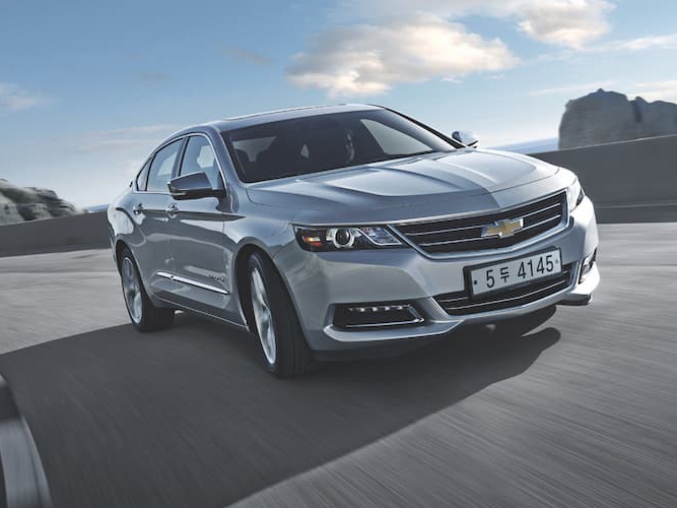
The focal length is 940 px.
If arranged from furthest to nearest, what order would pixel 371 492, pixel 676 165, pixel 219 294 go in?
pixel 676 165 > pixel 219 294 > pixel 371 492

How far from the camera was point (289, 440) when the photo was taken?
13.1 ft

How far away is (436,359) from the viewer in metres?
5.00

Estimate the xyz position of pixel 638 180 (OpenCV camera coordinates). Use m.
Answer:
(4.33, -1.06, 13.43)

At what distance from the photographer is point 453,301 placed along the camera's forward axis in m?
4.39

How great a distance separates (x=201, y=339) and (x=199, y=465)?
3.06 metres

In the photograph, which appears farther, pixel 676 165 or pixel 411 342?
pixel 676 165

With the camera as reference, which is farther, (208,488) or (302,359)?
(302,359)

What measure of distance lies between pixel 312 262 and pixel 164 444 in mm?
1072

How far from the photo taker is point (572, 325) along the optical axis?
537 cm

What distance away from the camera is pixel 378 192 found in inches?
180

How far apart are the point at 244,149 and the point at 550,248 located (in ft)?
6.85

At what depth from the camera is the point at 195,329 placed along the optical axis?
7362 millimetres

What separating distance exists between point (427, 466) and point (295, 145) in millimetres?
2820

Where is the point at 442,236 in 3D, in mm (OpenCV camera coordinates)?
(482, -83, 4363)

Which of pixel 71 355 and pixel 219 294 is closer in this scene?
pixel 219 294

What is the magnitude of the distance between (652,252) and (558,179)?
12.2ft

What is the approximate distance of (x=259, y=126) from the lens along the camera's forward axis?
19.8ft

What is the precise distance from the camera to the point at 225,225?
536 centimetres

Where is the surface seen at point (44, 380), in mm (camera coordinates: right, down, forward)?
(-1894, 813, 6084)

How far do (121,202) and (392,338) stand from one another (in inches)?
162

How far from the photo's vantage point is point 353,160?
5.61 metres

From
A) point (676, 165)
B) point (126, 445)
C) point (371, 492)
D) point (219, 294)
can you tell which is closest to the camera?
point (371, 492)
